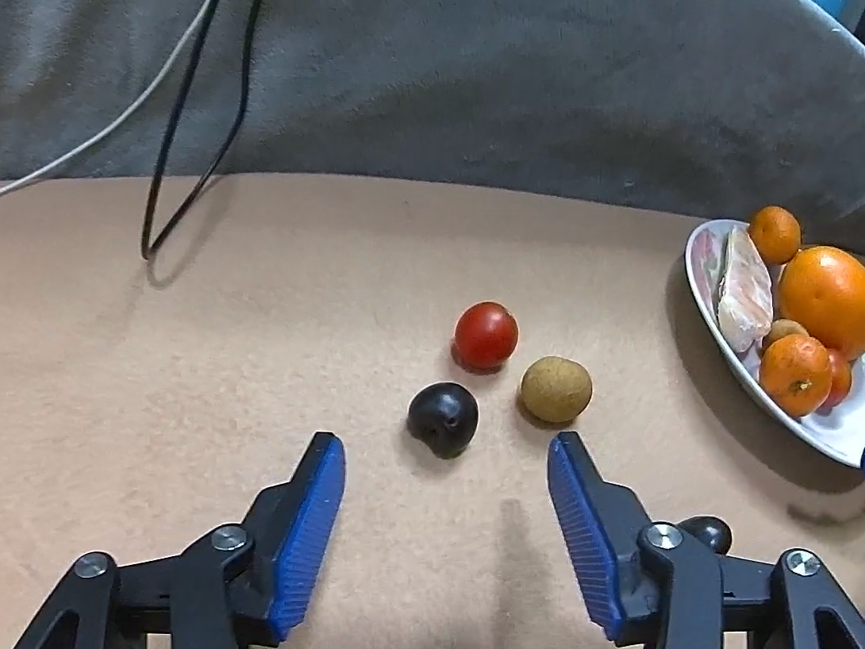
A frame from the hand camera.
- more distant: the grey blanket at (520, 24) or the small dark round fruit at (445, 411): the grey blanket
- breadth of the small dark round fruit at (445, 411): 2.3 centimeters
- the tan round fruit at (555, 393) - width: 2.6 centimeters
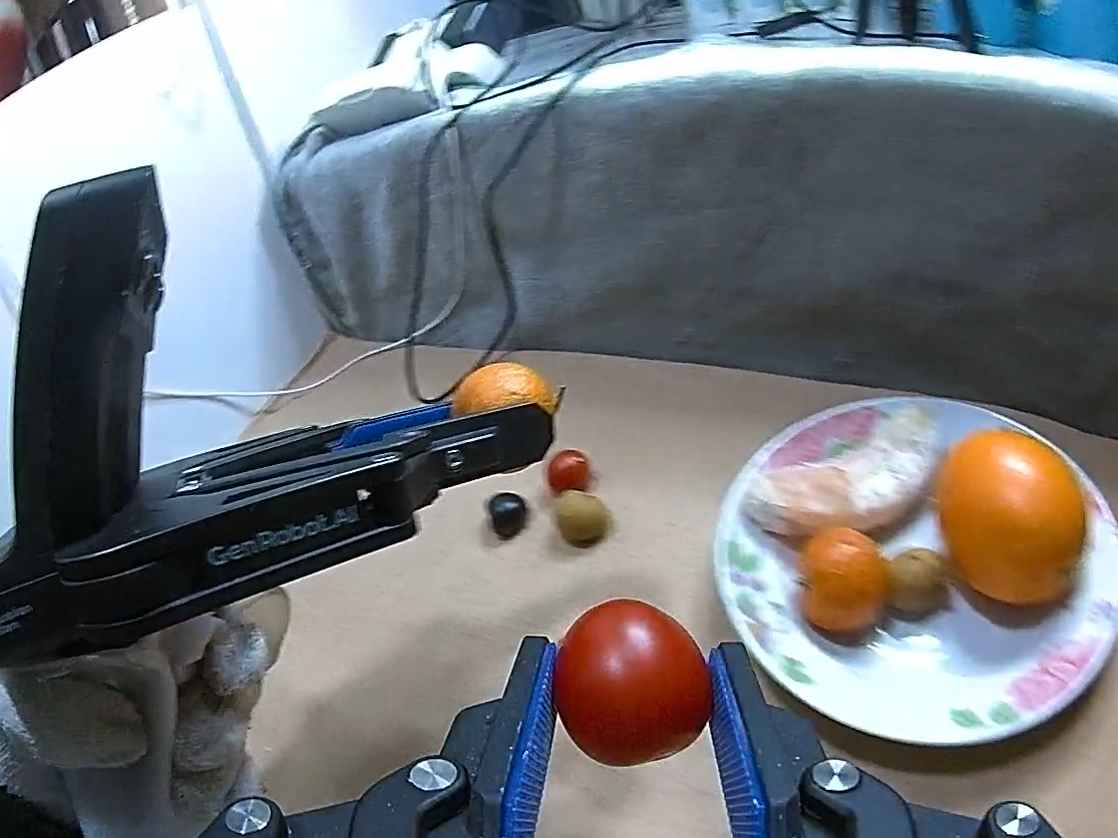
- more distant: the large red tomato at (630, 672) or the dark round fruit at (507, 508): the dark round fruit
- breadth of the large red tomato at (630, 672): 2.9 centimeters
